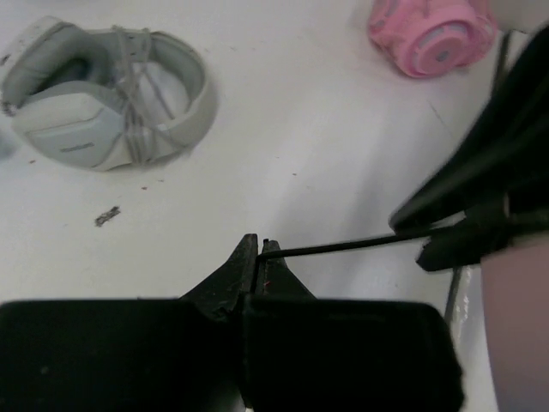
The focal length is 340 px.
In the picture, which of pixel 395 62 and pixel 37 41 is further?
pixel 395 62

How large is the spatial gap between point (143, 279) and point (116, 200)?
0.313 feet

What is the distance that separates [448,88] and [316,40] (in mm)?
209

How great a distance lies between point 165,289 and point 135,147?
149 mm

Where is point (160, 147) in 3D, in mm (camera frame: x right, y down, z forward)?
(-120, -65, 355)

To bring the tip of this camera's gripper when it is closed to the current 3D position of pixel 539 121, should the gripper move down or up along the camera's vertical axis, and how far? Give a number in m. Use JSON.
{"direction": "up", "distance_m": 0.035}

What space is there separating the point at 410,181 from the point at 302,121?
160 millimetres

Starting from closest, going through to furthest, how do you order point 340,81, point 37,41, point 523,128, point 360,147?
point 523,128 < point 37,41 < point 360,147 < point 340,81

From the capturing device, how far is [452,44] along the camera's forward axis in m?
0.42

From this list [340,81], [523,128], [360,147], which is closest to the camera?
[523,128]

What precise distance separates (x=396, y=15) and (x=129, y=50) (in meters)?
0.34

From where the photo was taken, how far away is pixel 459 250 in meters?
0.09

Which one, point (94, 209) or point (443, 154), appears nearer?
point (94, 209)

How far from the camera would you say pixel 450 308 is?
37.7 cm

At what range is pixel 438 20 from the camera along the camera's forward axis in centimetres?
40.3

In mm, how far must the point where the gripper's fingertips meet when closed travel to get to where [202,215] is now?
243

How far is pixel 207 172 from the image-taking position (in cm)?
40.0

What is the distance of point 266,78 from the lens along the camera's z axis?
46.1 centimetres

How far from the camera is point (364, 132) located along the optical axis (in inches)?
17.70

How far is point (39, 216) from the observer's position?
1.170 ft

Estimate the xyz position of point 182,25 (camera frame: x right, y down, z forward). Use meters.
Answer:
(-0.131, -0.262, 0.476)

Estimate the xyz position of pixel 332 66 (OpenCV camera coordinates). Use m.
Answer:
(0.083, -0.205, 0.484)

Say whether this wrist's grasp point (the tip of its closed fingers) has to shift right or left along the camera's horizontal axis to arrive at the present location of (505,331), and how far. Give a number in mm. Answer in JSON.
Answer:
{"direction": "right", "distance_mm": 48}

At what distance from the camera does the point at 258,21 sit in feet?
1.63

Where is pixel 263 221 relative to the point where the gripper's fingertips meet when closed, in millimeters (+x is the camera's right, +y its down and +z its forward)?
(-6, -2, 238)

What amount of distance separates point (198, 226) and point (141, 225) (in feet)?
0.20

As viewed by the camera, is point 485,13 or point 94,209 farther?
point 485,13
